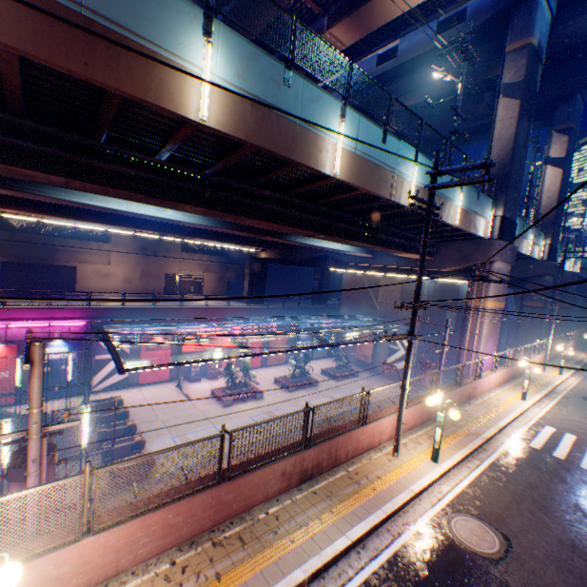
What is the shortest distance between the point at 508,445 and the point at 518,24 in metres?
25.4

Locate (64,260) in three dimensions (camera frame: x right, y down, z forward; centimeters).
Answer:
(-2978, -432, 3970)

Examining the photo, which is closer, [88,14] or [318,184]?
[88,14]

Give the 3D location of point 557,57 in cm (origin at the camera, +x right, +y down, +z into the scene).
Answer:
(2218, -1986, 2568)

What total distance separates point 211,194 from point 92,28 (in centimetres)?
551

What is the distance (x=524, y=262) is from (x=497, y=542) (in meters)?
30.4

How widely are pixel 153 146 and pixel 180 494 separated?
983cm

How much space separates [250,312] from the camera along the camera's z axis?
1339 inches

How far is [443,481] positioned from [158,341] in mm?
15381

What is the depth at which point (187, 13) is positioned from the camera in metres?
7.22

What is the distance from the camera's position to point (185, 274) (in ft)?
164

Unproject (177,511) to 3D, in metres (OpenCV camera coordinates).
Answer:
(-2.35, 4.40, 6.12)

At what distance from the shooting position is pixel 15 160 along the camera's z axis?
8.19 metres

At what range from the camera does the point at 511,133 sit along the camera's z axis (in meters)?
19.9

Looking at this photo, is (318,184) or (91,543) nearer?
(91,543)

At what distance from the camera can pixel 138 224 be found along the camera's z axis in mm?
25150

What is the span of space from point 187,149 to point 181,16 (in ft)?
11.8

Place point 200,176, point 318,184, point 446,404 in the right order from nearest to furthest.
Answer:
1. point 200,176
2. point 318,184
3. point 446,404

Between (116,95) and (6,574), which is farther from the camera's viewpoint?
(116,95)

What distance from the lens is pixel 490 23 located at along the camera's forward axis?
21.0 metres

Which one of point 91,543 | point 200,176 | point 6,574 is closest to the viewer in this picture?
point 6,574

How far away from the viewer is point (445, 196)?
1626cm

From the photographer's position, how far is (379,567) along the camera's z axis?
21.1 feet
